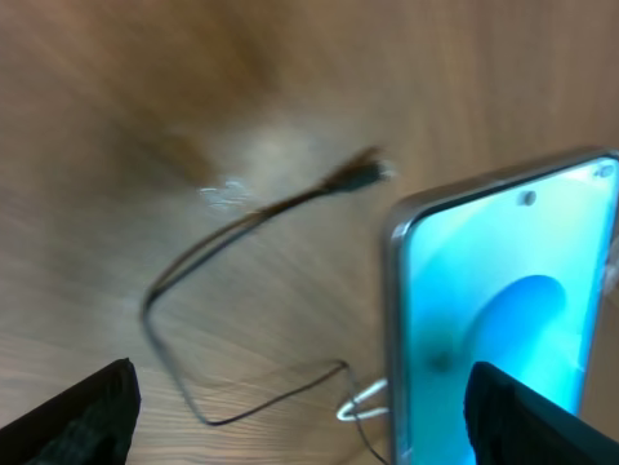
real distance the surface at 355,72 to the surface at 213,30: 7.1 centimetres.
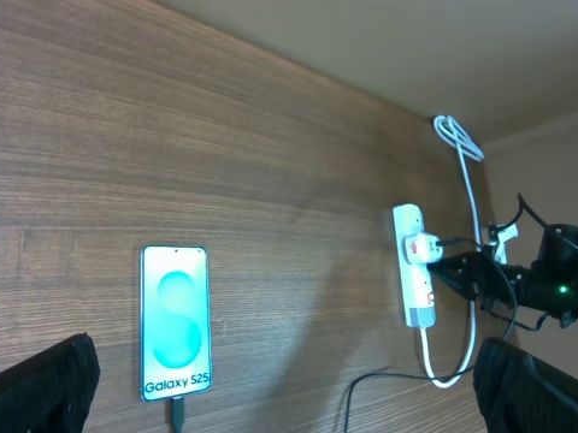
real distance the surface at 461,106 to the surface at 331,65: 32.3 centimetres.
